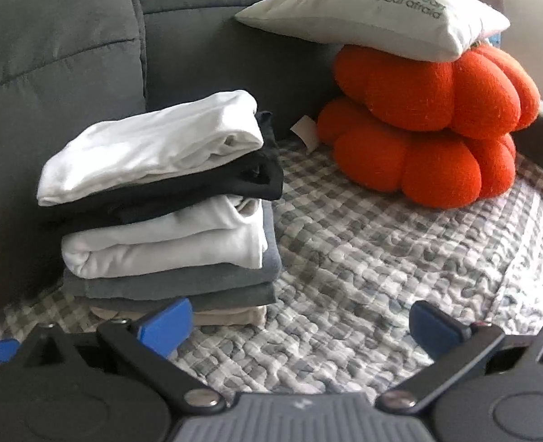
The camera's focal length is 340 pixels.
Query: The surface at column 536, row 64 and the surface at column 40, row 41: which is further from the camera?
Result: My answer is the surface at column 536, row 64.
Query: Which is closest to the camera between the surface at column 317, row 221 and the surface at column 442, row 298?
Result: The surface at column 442, row 298 is nearer the lens.
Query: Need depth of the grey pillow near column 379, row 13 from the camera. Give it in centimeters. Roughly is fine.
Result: It's about 37 centimetres away.
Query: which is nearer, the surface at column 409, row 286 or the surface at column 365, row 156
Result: The surface at column 409, row 286 is in front.
